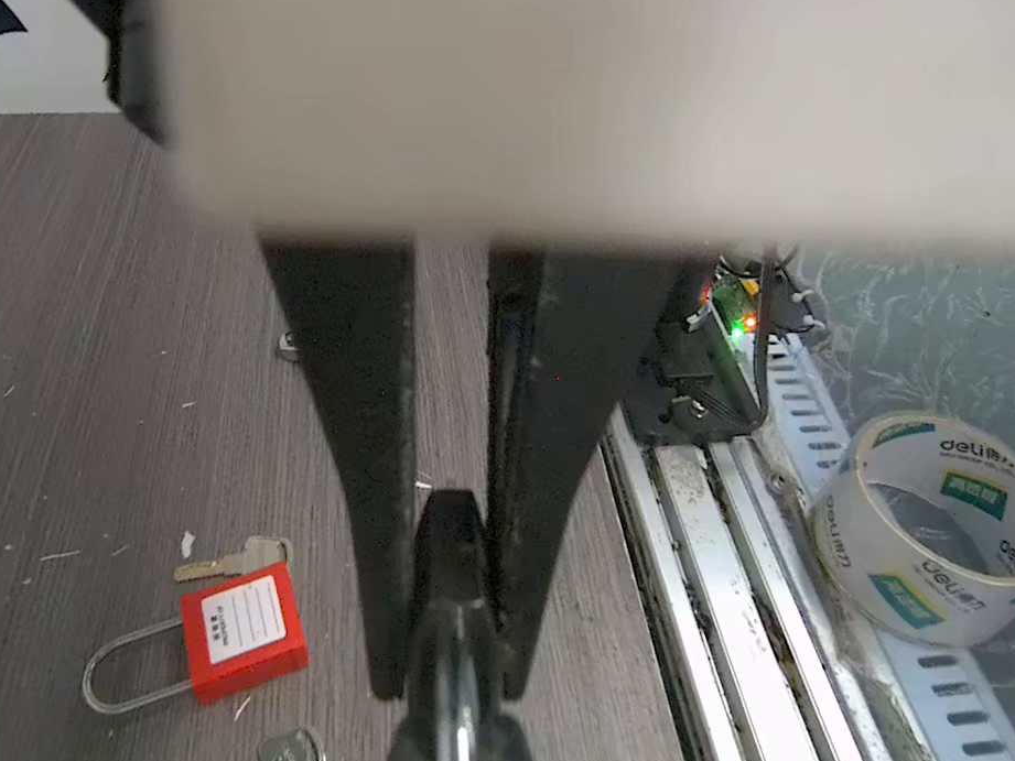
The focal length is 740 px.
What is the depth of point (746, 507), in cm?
37.4
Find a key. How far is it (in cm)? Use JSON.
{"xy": [261, 553], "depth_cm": 34.6}
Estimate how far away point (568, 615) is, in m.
0.335
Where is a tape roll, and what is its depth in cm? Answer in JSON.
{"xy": [922, 595], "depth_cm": 30.8}
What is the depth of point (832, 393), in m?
0.422
